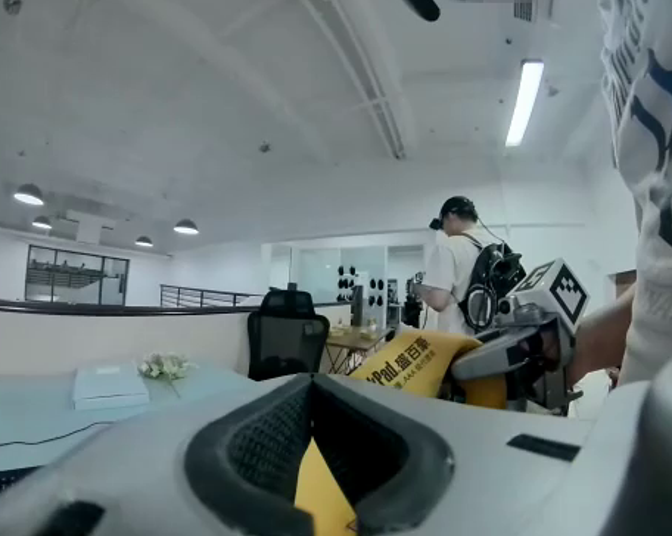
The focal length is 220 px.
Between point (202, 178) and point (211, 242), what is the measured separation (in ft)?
5.019

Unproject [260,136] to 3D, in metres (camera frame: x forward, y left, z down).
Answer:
(3.174, 1.196, -2.180)

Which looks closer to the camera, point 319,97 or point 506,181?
point 319,97

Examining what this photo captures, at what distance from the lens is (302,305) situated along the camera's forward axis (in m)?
1.395

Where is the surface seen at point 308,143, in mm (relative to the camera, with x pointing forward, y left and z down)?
(3301, 404, -2029)

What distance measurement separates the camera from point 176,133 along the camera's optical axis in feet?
8.919

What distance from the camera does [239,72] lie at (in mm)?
1902

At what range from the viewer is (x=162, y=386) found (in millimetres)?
628

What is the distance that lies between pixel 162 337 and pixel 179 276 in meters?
5.829

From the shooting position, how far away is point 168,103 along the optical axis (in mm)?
2130

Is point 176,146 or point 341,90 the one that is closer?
point 341,90

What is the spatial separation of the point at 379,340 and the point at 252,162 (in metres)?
3.859

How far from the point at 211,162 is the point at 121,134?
5.696 feet

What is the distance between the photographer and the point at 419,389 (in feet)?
0.672

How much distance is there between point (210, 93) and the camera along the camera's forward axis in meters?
2.156

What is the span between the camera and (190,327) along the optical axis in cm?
99.8

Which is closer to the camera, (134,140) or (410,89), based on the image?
(410,89)
